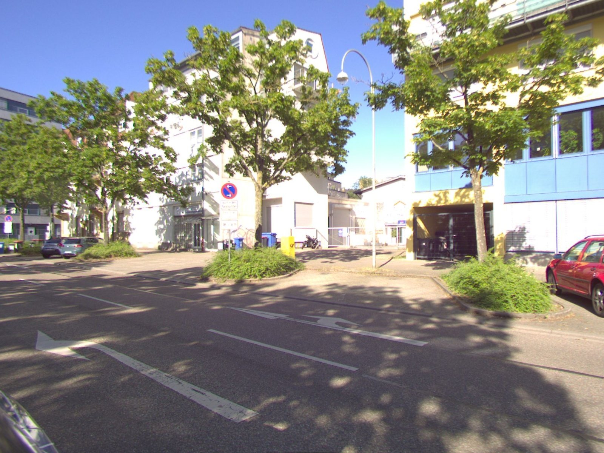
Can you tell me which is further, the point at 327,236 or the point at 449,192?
the point at 327,236

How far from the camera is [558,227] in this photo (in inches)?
553

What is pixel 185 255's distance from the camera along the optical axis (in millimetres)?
27297

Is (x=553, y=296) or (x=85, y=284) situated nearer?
(x=553, y=296)

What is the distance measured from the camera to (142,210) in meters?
36.5

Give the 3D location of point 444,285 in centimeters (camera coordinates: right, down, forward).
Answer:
(394, 159, 1032)

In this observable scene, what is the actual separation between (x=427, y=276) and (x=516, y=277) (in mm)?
5111

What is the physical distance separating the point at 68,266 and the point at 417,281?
63.1ft

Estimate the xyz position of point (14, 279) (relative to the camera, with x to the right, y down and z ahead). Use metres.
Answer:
(-10.62, 1.91, 14.29)

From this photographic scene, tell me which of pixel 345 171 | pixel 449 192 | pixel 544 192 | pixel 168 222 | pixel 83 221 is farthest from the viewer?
pixel 83 221

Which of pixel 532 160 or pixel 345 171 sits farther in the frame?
pixel 345 171

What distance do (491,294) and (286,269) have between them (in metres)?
8.38

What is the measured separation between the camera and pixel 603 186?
43.1 ft

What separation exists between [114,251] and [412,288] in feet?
69.8

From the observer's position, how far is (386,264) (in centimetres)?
1662

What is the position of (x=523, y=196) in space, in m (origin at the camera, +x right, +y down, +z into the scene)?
(8.85, -1.18, 14.75)

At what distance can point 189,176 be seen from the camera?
31363 mm

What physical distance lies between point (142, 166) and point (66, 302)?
758 inches

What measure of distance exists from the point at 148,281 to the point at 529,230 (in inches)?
582

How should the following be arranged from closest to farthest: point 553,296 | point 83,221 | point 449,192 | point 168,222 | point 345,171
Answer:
point 553,296, point 449,192, point 345,171, point 168,222, point 83,221

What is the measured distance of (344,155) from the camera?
15.4 meters

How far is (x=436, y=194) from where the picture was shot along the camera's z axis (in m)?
17.0

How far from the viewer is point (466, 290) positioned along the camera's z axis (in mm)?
8677
